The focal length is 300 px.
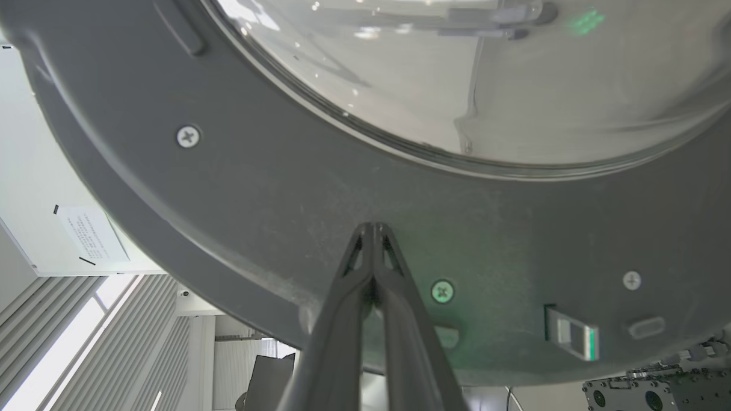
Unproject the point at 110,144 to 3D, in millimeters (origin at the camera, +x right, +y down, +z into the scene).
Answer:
(-98, -24, 111)

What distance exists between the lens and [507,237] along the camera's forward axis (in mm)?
115

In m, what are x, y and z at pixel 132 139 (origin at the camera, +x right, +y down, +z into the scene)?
(-0.089, -0.025, 0.111)

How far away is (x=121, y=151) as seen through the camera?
11.2 centimetres

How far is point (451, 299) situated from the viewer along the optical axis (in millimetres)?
109

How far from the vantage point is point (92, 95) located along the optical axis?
0.11 metres

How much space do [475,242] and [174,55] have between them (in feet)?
0.45

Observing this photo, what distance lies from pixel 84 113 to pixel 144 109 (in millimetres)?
25

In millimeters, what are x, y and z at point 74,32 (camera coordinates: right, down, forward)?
(-115, -69, 114)

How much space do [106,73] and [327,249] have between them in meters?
0.11

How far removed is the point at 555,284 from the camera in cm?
11.5

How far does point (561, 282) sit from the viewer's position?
115 millimetres

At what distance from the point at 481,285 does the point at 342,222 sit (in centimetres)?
5.8

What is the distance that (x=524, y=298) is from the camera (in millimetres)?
112

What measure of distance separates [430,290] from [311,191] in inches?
2.29

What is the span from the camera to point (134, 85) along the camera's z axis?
0.367 ft

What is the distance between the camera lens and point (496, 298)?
4.34 inches

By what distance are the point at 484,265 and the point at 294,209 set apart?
0.07m
